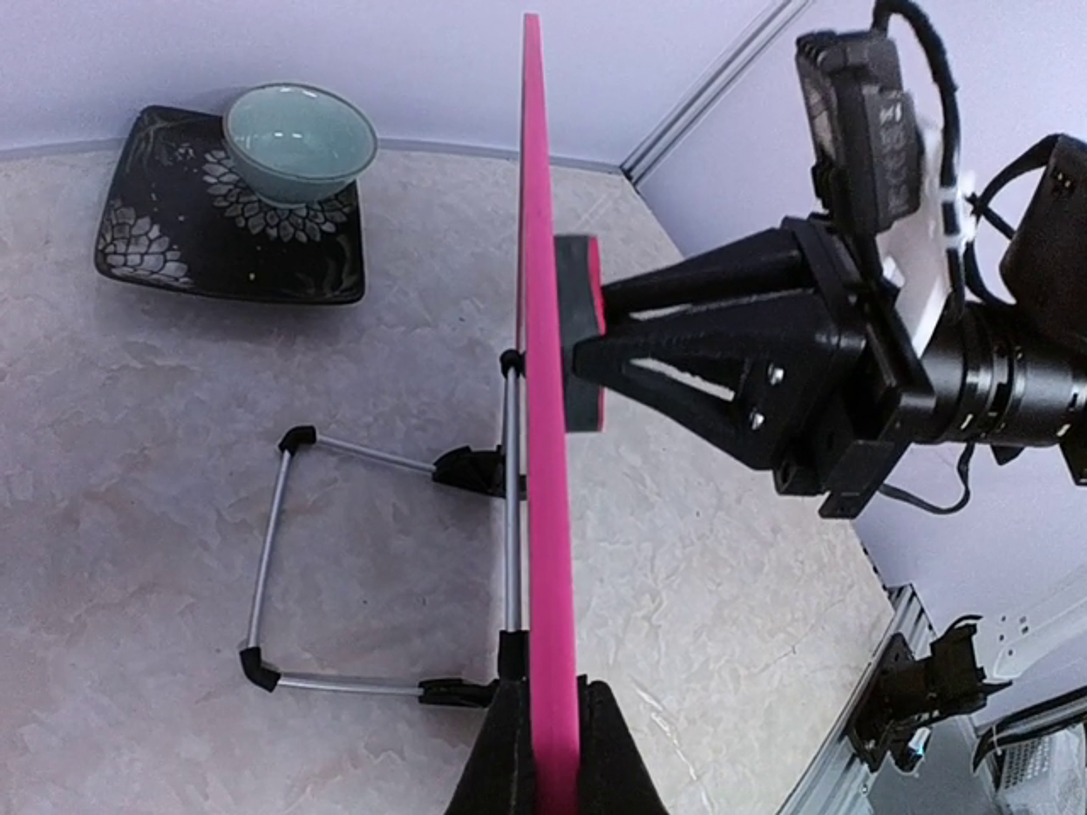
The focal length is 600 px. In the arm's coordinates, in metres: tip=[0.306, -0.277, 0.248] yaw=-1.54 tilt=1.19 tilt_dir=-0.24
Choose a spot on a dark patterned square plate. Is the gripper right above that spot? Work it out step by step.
Dark patterned square plate: pixel (187, 228)
Where the gripper would land: (287, 749)
Error right in the picture ≈ -0.153 m
Error up in the picture ≈ 0.306 m
Picture right, in the arm's axes = (cos(yaw), sin(yaw)) = (cos(-1.54), sin(-1.54)) = (0.031, -1.000)
Picture up, in the arm's axes = (-sin(yaw), cos(yaw)) = (1.000, 0.031)
Move = error right · picture right + error up · picture up = -0.153 · (0.031, -1.000) + 0.306 · (1.000, 0.031) = (0.301, 0.162) m
Target = tip + move = (0.306, -0.277) + (0.301, 0.162) = (0.607, -0.115) m
Length of the move = √(0.301² + 0.162²) = 0.342 m
Lined up (within 0.02 m)? 0.342 ≥ 0.02, so no
